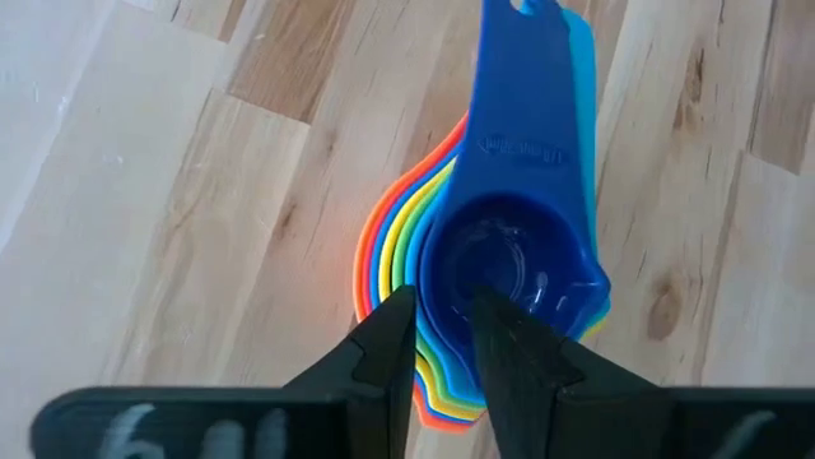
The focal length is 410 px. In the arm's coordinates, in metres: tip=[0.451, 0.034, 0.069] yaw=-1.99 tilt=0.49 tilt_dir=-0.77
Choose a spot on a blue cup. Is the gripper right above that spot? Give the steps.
Blue cup: at (511, 255)
Where the gripper would land: (439, 303)
Gap right in the picture ≈ 0.027 m
Gap up in the picture ≈ 0.014 m
Picture right, in the arm's axes = (cos(yaw), sin(yaw)) = (cos(-1.99), sin(-1.99)) = (-0.407, -0.913)
Picture up, in the arm's axes = (-sin(yaw), cos(yaw)) = (0.913, -0.407)
Move = gap right × picture right + gap up × picture up = 0.027 × (-0.407, -0.913) + 0.014 × (0.913, -0.407) = (0.002, -0.030) m
Goal = tip + move = (0.451, 0.034) + (0.002, -0.030) = (0.453, 0.004) m
Distance to move = √(0.002² + (-0.030)²) = 0.030 m
Lined up (within 0.02 m)? 0.030 ≥ 0.02, so no
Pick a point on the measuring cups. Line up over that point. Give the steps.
Measuring cups: at (420, 267)
Where the gripper would land: (439, 303)
Gap right in the picture ≈ -0.005 m
Gap up in the picture ≈ 0.010 m
Picture right, in the arm's axes = (cos(yaw), sin(yaw)) = (cos(-1.99), sin(-1.99)) = (-0.407, -0.913)
Picture up, in the arm's axes = (-sin(yaw), cos(yaw)) = (0.913, -0.407)
Move = gap right × picture right + gap up × picture up = -0.005 × (-0.407, -0.913) + 0.010 × (0.913, -0.407) = (0.011, 0.000) m
Goal = tip + move = (0.451, 0.034) + (0.011, 0.000) = (0.462, 0.034) m
Distance to move = √(0.011² + 0.000²) = 0.011 m
Lined up before moving (within 0.02 m)? 0.011 < 0.02, so yes
